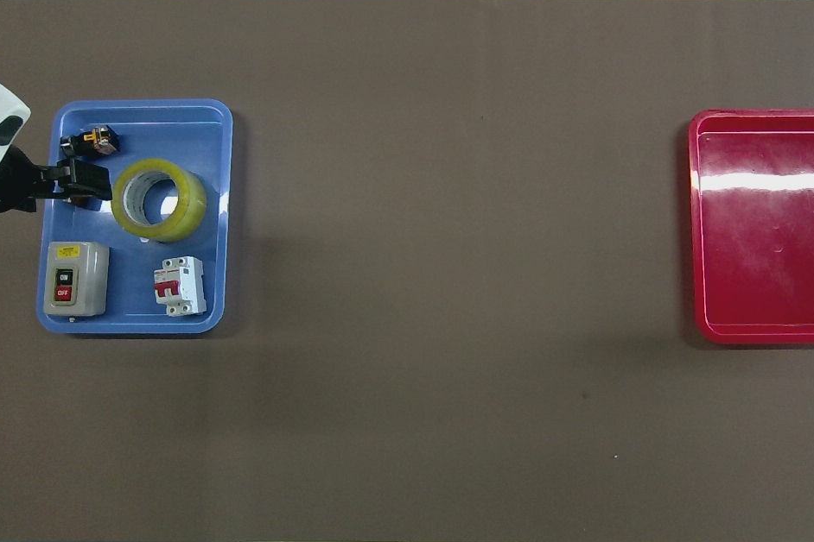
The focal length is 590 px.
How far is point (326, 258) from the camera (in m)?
0.855
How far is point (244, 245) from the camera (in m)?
0.853
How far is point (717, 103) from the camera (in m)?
0.882
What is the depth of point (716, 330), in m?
0.822
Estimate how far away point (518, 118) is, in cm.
87.7
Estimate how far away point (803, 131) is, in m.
0.869
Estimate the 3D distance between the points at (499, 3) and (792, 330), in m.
0.640
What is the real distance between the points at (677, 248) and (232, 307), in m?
0.640
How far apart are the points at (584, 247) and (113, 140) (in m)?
0.698
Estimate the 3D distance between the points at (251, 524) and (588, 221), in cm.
63.2
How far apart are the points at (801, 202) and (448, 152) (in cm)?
51.6
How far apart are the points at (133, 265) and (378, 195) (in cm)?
36.2
